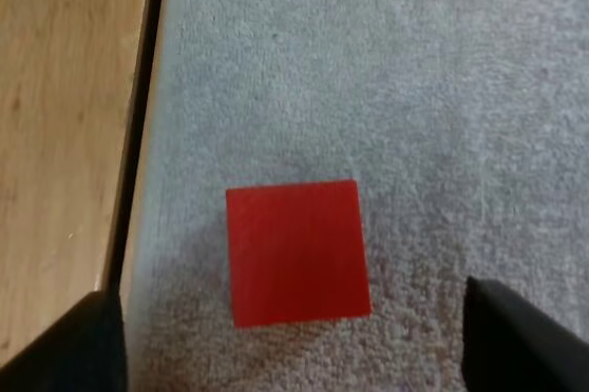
Operator: Which side of the image has the bare wooden table strip at x=20, y=97 in it, right or left?
Options: right | left
Robot: left
Operator: Answer true or false: the red cube at x=299, y=250 is to the right of the bare wooden table strip at x=20, y=97.
Options: true | false
Robot: true
